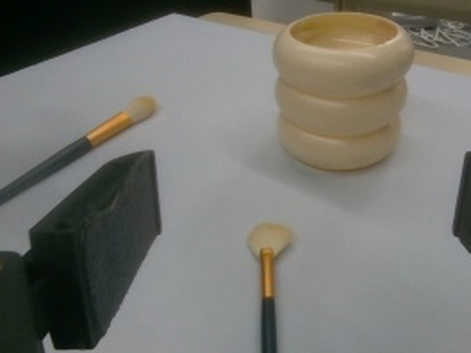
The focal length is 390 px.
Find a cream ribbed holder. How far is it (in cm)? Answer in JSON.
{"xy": [343, 50], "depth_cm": 25.4}
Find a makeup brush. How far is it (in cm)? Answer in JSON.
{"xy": [141, 107], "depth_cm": 38.5}
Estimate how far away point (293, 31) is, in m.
0.303
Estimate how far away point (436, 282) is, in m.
0.223
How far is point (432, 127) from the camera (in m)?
0.353
